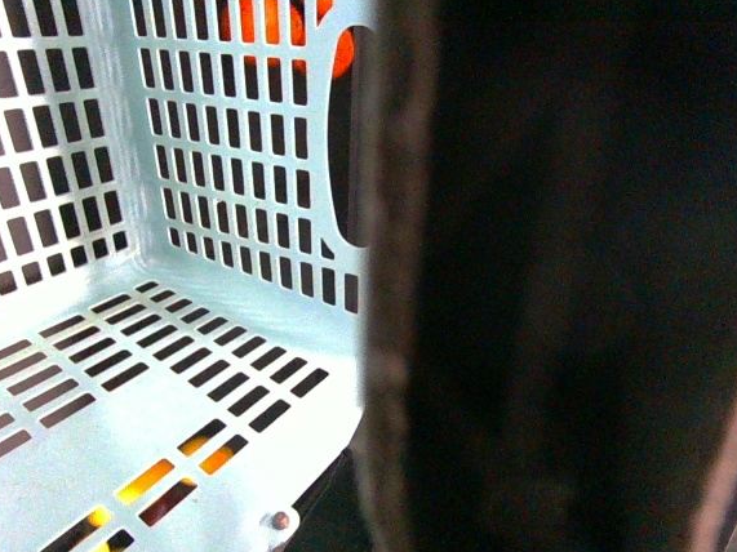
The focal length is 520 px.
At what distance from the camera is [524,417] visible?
0.197ft

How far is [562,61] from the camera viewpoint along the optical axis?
5.2 cm

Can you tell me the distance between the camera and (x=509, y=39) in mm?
52

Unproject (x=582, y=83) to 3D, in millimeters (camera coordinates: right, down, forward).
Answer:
(22, -20, 52)

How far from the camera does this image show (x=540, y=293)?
58 millimetres

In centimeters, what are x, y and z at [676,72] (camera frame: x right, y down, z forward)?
(3.0, -2.0, 4.9)

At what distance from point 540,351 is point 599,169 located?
0.021m

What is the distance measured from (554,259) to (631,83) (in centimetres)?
2.0

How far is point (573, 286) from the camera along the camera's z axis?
57 millimetres

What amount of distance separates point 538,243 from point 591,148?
11 mm

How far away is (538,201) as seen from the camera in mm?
56

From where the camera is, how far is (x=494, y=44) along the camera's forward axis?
0.052m

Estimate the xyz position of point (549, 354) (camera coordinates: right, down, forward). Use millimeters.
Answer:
(21, 9, 59)

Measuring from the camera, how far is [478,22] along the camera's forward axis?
53 mm

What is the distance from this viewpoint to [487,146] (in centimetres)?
5.5
